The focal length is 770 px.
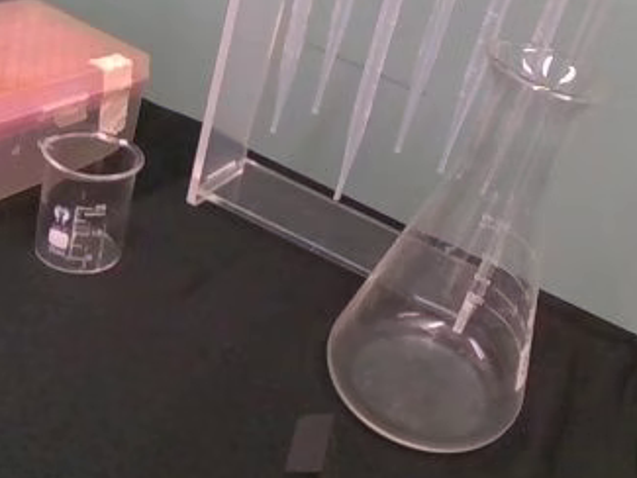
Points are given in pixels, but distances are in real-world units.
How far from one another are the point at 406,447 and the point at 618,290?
0.415m

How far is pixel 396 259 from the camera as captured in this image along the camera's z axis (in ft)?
1.014

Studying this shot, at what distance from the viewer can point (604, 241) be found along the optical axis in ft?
2.096

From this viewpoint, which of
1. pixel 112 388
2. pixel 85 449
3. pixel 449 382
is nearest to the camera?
pixel 85 449

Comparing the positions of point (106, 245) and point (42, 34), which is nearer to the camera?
point (106, 245)

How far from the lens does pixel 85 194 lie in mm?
325

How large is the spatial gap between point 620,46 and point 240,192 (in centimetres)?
33.8

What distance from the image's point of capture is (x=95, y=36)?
413mm

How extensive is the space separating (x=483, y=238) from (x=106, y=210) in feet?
0.504

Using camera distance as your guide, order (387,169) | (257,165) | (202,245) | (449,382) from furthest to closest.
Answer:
(387,169)
(257,165)
(202,245)
(449,382)

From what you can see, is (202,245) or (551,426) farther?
(202,245)

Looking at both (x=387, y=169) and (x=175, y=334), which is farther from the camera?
(x=387, y=169)

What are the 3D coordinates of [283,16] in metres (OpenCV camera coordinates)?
(-0.018, -0.112, 0.389)

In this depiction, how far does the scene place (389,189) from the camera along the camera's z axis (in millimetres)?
680

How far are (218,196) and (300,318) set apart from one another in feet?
0.306

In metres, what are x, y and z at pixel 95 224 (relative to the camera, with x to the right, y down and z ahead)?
(-0.090, -0.007, 0.335)

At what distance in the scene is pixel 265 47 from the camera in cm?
39.3

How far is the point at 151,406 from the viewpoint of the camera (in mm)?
297

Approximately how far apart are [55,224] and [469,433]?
0.616 feet

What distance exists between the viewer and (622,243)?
63.2 cm

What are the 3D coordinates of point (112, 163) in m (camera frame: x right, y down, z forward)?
(-0.086, -0.033, 0.346)

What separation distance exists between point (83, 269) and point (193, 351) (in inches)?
2.44

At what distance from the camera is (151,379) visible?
30.8 cm
